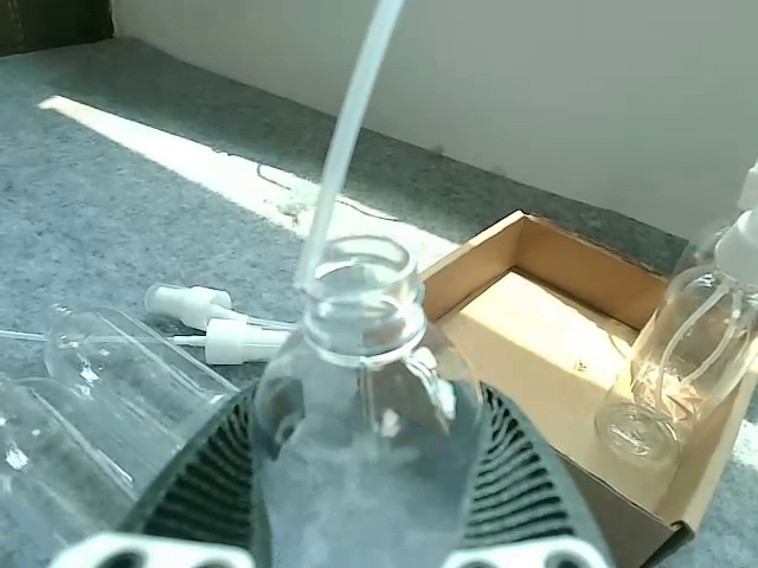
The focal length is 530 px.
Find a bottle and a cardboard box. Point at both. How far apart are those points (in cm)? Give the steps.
Bottle: at (367, 432), depth ≈ 9.6 cm
Cardboard box: at (540, 307), depth ≈ 33.1 cm
Offset in the image plane ≈ 9.7 cm
Depth offset = 33.1 - 9.6 = 23.5 cm
Total distance = √(offset in the image plane² + depth offset²) = √(9.7² + 23.5²) = 25.4 cm
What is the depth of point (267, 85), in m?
0.575
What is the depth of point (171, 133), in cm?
47.0
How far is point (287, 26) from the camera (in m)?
0.526
